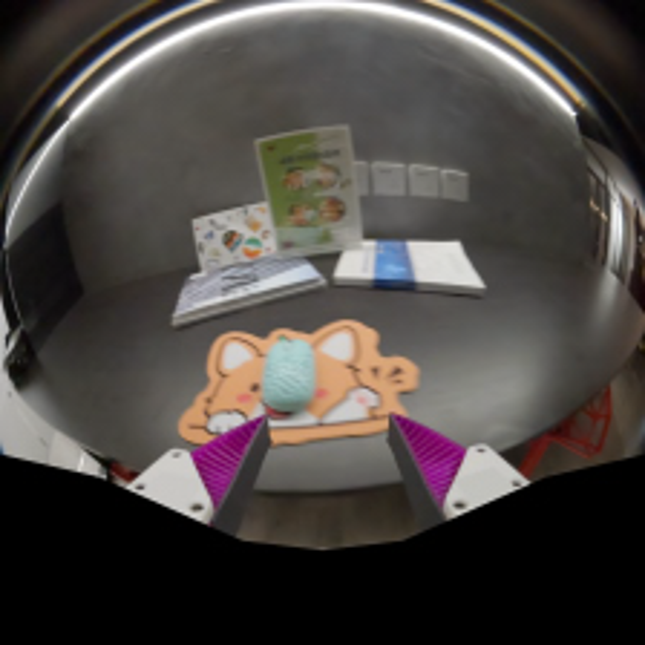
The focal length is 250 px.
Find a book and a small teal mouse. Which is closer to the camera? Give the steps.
Book: at (416, 266), depth ≈ 49.3 cm
Small teal mouse: at (289, 367), depth ≈ 26.0 cm
Compare the depths: 26.0 < 49.3
Closer to the camera: small teal mouse
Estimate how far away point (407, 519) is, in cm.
78.4
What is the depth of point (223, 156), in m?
0.51
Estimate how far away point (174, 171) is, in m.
0.51
